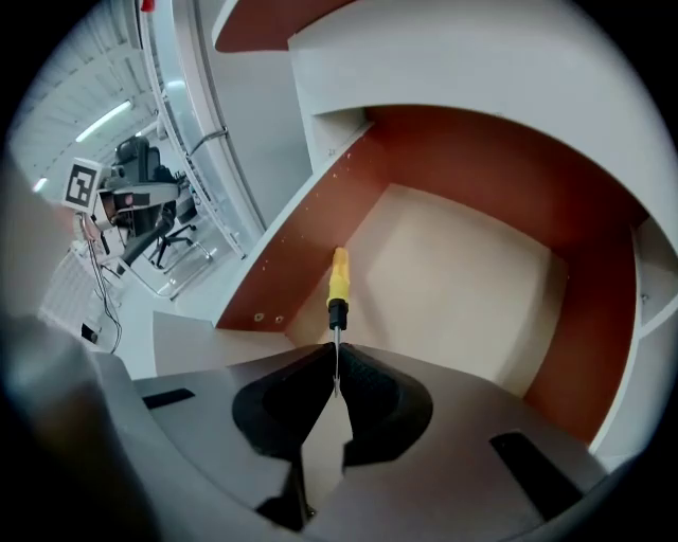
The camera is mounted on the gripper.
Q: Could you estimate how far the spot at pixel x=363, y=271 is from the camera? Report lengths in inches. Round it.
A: ~7 in
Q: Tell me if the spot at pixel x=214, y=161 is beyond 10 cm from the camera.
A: yes
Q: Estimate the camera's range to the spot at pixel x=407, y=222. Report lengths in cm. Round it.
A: ~18 cm
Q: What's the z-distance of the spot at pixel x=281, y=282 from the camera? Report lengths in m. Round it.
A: ~0.15 m
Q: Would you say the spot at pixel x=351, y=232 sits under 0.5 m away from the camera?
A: yes
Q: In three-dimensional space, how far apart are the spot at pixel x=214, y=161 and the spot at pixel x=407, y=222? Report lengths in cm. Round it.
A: ~41 cm
